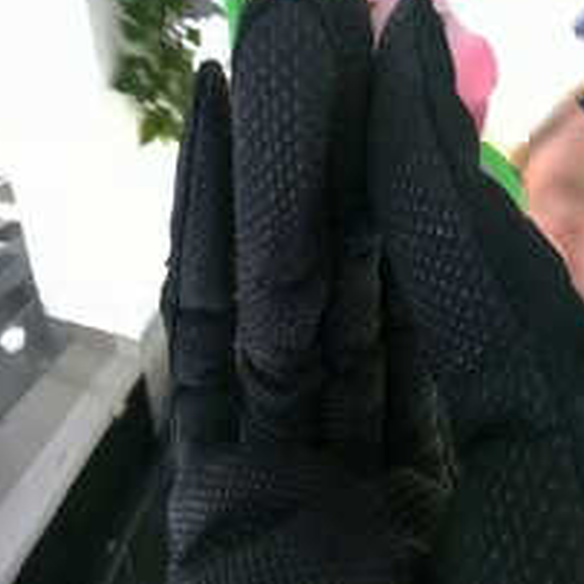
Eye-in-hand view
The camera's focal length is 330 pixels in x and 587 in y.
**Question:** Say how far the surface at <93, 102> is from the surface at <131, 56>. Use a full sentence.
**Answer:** The actual distance between the surface at <93, 102> and the surface at <131, 56> is close to 0.33 m.

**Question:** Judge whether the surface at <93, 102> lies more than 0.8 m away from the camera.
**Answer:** yes

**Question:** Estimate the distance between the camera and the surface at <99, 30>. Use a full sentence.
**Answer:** Along the camera's viewing axis, the surface at <99, 30> is 1.85 m out.

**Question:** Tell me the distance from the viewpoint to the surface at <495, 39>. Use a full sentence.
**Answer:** In camera coordinates, the surface at <495, 39> has a depth of 0.62 m.

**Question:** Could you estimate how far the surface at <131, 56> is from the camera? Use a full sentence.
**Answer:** Relative to the camera, the surface at <131, 56> sits at a depth of 1.86 m.

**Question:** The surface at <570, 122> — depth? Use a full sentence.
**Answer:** The estimated depth of the surface at <570, 122> from the camera is 0.60 m.

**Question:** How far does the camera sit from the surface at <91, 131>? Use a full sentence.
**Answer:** Seen from the camera, the surface at <91, 131> lies at a depth of 2.05 m.

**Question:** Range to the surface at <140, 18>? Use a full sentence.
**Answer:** The z-distance from the camera to the surface at <140, 18> is 1.79 m.

